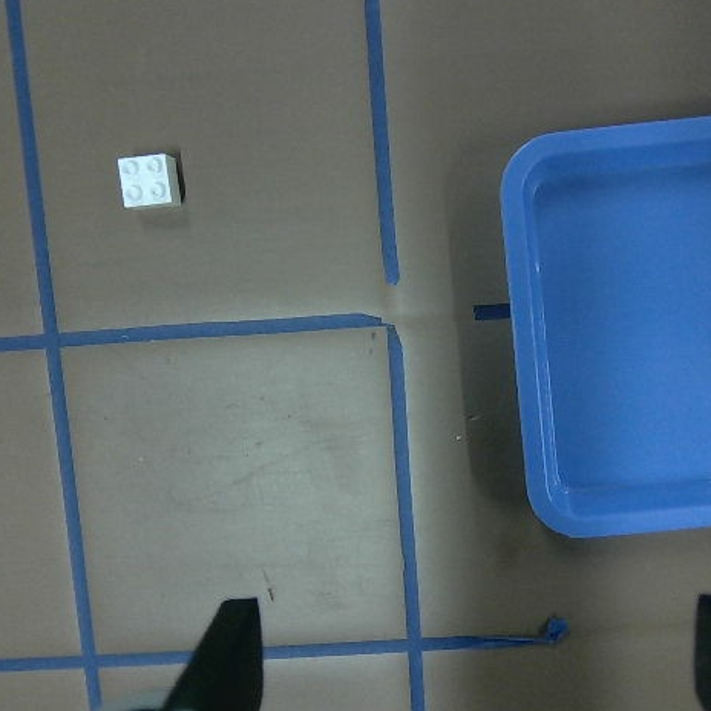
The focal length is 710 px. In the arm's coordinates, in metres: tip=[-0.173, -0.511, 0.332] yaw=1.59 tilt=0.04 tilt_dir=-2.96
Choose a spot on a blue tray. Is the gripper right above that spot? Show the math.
Blue tray: pixel (710, 270)
Spot straight below the gripper: (452, 397)
Gap right in the picture ≈ 0.177 m
Gap up in the picture ≈ 0.085 m
Picture right, in the arm's axes = (cos(yaw), sin(yaw)) = (cos(1.59), sin(1.59)) = (-0.019, 1.000)
Picture up, in the arm's axes = (-sin(yaw), cos(yaw)) = (-1.000, -0.019)
Move = gap right × picture right + gap up × picture up = 0.177 × (-0.019, 1.000) + 0.085 × (-1.000, -0.019) = (-0.088, 0.175) m
Goal = tip + move = (-0.173, -0.511) + (-0.088, 0.175) = (-0.261, -0.336) m
Distance to move = √((-0.088)² + 0.175²) = 0.196 m
Lined up (within 0.02 m)? 0.196 ≥ 0.02, so no
